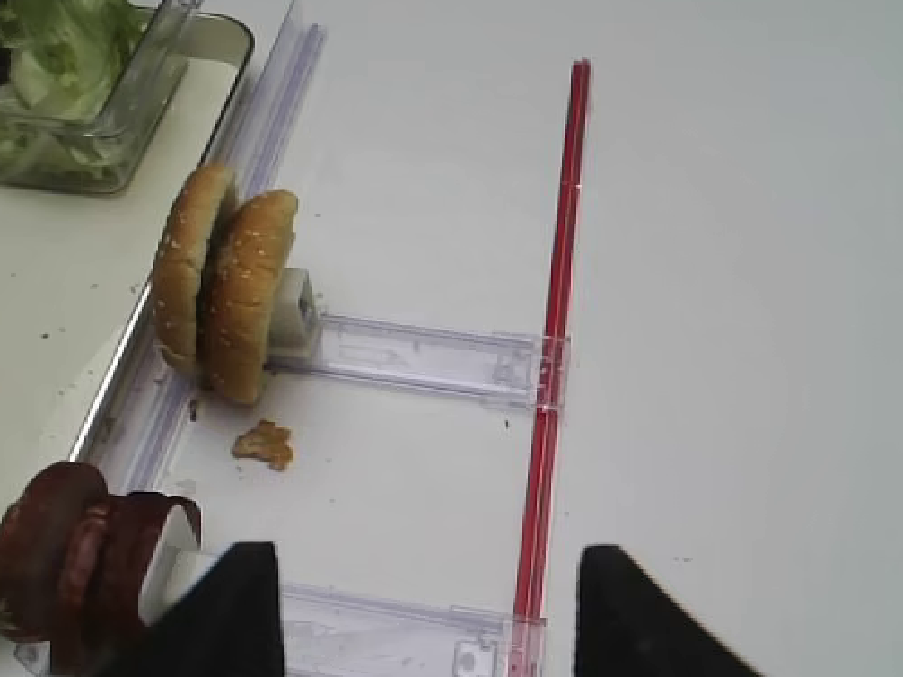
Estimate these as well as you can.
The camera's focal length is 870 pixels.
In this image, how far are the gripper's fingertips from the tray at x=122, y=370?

30.1 centimetres

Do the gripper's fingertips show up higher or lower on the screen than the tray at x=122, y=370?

lower

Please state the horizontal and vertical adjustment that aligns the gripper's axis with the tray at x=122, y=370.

13.3 centimetres left, 6.8 centimetres down

